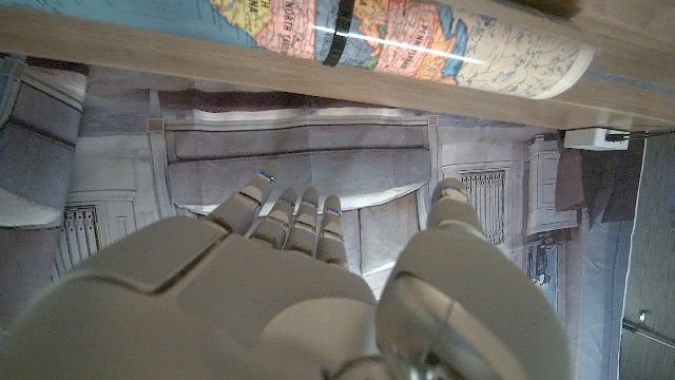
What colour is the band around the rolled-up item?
The band is black.

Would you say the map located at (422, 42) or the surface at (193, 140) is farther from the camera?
surface at (193, 140)

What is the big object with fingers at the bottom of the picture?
A robot hand

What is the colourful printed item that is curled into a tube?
A rolled map

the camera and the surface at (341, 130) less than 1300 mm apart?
Yes

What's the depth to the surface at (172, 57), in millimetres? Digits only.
359

